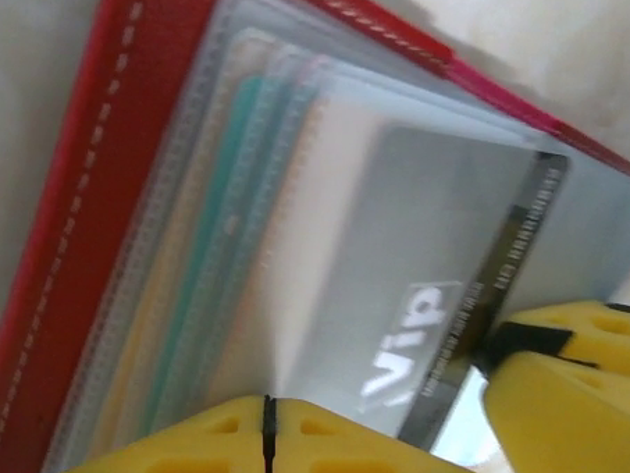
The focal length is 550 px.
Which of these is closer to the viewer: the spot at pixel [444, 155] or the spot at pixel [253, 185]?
the spot at pixel [253, 185]
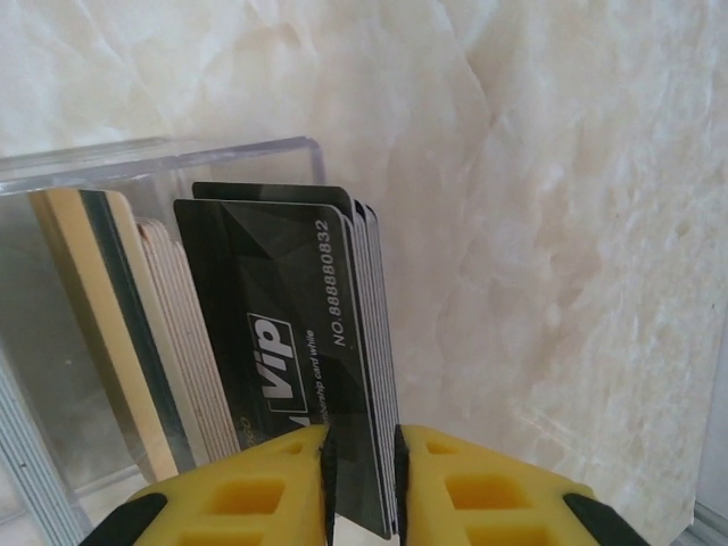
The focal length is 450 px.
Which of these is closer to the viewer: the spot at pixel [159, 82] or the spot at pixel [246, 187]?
the spot at pixel [246, 187]
